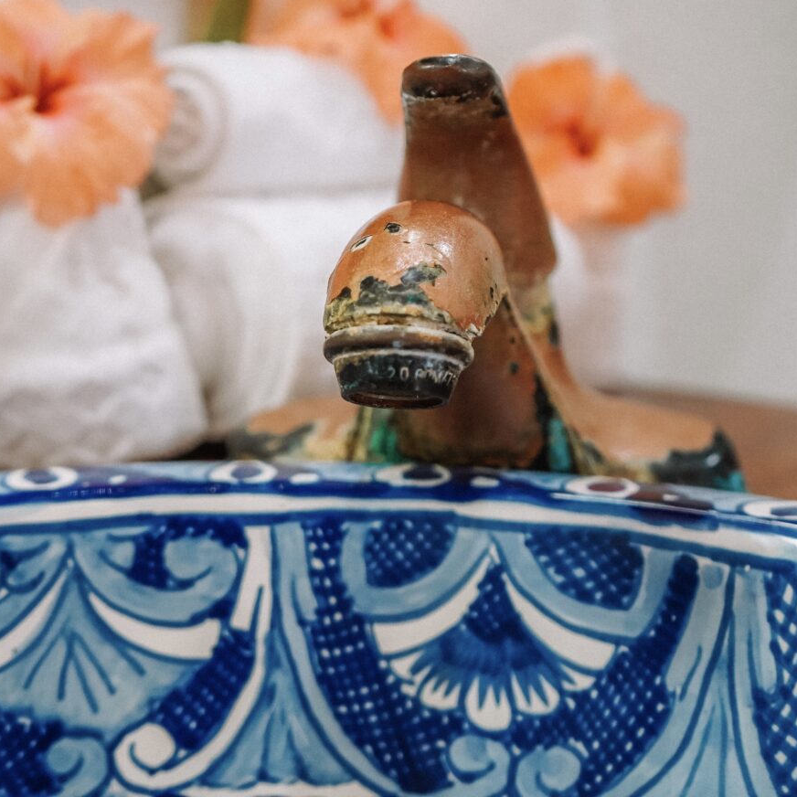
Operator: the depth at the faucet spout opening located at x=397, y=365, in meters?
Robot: Approx. 0.278 m
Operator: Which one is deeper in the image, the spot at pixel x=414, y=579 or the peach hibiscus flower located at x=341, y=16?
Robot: The peach hibiscus flower located at x=341, y=16
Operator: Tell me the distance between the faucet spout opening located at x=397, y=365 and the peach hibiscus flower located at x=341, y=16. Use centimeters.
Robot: Approx. 32.0 cm
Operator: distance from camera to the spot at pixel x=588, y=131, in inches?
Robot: Approx. 24.3 in
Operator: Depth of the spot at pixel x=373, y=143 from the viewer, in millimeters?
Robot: Approx. 556 mm
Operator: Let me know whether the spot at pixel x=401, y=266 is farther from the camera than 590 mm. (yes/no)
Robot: No
